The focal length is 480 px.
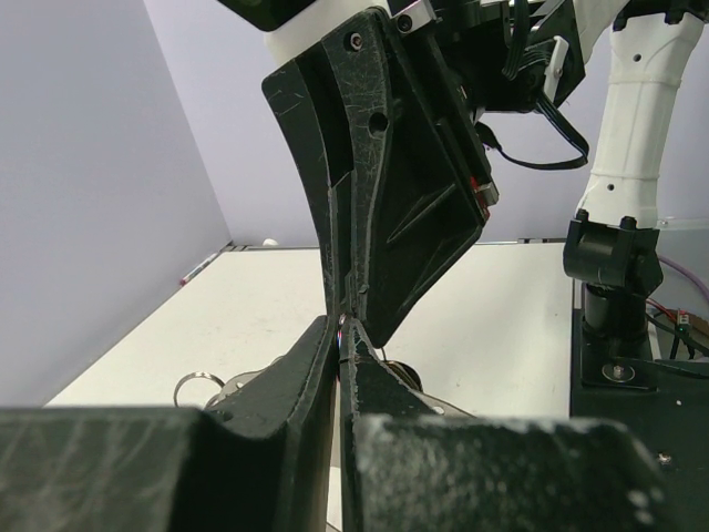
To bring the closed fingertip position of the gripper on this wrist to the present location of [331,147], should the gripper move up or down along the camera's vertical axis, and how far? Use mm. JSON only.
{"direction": "up", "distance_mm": 65}

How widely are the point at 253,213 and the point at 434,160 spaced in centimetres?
92.6

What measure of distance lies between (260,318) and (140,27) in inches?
23.69

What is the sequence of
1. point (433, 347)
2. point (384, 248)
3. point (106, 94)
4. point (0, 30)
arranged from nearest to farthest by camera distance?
point (384, 248) → point (433, 347) → point (0, 30) → point (106, 94)

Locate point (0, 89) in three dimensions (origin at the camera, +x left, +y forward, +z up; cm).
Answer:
(50.4, 67.9, 25.1)

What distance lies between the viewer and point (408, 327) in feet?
2.19

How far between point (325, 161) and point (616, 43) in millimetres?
396

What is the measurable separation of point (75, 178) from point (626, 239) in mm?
801

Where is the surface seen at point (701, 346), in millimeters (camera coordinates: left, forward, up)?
(-371, 504, -86)

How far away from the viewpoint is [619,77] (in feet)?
1.46

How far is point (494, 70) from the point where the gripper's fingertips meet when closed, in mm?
212

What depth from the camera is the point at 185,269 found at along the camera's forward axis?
1.01 m

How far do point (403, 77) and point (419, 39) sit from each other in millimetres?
21

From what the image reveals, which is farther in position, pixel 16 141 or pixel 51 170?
pixel 51 170

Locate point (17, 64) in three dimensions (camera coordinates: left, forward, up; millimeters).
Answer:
(494, 699, 294)

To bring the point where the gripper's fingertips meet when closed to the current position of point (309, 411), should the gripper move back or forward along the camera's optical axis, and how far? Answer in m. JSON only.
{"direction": "back", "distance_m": 0.069}

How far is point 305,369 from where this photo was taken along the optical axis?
9.8cm

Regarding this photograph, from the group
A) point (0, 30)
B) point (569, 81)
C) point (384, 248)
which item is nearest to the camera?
point (384, 248)

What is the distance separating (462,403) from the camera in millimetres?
522

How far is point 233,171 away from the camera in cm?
103.9

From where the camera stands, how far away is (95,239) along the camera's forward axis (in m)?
0.82

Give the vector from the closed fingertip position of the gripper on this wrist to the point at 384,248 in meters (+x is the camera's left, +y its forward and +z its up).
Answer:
(-0.015, 0.020, 0.025)

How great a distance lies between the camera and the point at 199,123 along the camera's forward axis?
1007 mm

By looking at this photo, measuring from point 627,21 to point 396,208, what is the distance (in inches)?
15.68

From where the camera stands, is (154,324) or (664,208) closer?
(664,208)

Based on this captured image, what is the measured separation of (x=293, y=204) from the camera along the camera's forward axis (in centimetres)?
102.1

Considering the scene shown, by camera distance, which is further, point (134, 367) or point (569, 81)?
point (134, 367)
